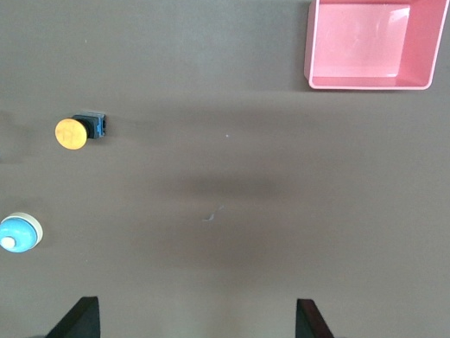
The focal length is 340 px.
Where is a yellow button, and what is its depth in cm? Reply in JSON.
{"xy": [70, 130], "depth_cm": 41.5}
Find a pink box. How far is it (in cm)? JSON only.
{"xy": [373, 33], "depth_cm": 43.5}
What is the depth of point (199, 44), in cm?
44.6
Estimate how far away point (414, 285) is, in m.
0.578
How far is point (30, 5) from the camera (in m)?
0.432
